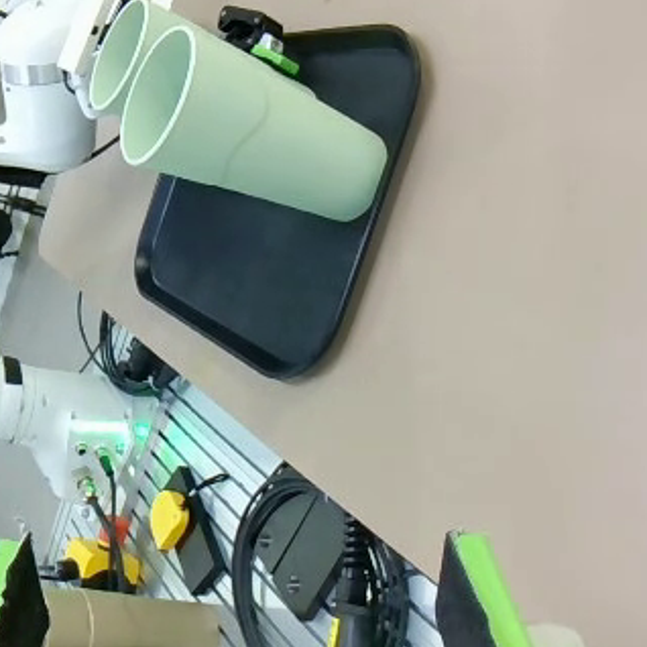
If something is placed just right of the cardboard tube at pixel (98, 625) in the picture, is it on the side of the cardboard tube that faces the cup?
Yes
In a y-up frame laid over the photo, is the y component of the offset vector from the cup toward the cardboard tube positive or negative?
Negative
Using column numbers that increase to the right, is the column of the cardboard tube the smaller number compared with the cup?
Yes
If the cardboard tube and the cup swapped places, would the cardboard tube end up farther from the camera than it is now?
No
If detections are sorted by top-left-origin y in descending order, which comes first, the cardboard tube or the cup?
The cardboard tube
